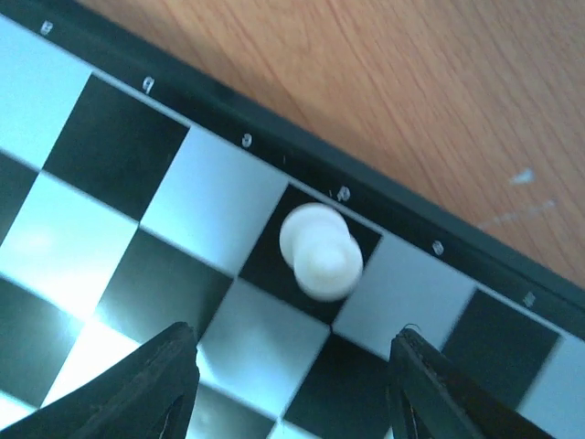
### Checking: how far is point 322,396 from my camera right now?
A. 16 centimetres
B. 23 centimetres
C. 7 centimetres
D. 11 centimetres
D

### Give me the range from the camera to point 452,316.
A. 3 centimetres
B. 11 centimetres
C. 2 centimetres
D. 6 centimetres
B

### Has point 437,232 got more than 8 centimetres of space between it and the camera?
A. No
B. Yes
B

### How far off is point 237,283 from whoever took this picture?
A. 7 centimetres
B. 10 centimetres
B

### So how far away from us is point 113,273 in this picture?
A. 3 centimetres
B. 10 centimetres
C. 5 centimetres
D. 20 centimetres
B

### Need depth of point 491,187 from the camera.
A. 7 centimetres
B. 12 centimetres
B

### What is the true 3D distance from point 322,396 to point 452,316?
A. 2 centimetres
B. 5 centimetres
B

